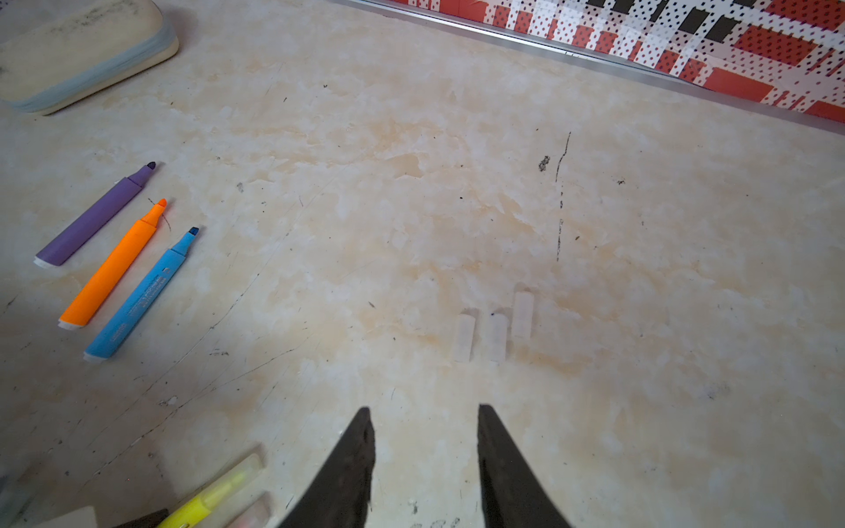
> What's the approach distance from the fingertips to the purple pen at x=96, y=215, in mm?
200mm
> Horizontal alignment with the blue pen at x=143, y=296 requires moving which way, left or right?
left
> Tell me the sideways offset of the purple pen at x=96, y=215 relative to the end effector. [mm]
left 311mm
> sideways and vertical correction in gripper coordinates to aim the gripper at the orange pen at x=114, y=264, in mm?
left 276mm; down 31mm
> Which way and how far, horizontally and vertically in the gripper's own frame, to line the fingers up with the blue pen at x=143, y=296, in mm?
left 242mm; down 50mm
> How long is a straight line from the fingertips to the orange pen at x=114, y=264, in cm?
32.3cm
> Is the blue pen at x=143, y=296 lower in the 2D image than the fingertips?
no
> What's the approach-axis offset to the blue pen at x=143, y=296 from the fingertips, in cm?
14.7cm
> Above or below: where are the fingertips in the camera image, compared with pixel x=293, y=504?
above
